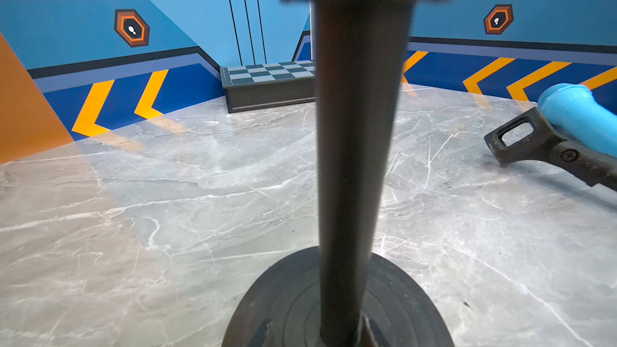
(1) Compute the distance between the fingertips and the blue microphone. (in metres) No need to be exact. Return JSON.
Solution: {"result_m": 0.41}
